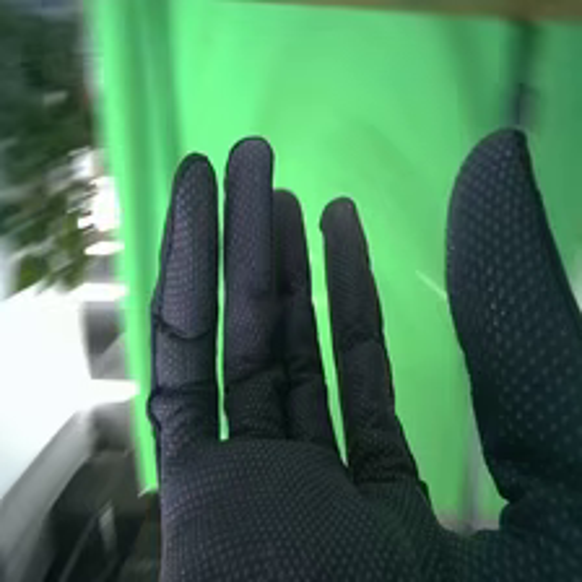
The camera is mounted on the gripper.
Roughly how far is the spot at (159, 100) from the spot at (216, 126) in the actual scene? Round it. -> 23 centimetres.
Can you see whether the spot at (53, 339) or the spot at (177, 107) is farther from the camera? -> The spot at (53, 339).
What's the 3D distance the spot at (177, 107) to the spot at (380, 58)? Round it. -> 77 centimetres.
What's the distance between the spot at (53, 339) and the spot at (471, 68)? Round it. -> 346 centimetres.
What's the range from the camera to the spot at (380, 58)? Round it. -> 107 centimetres.
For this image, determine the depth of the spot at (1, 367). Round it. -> 226 centimetres.
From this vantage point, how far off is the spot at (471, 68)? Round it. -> 109 centimetres.
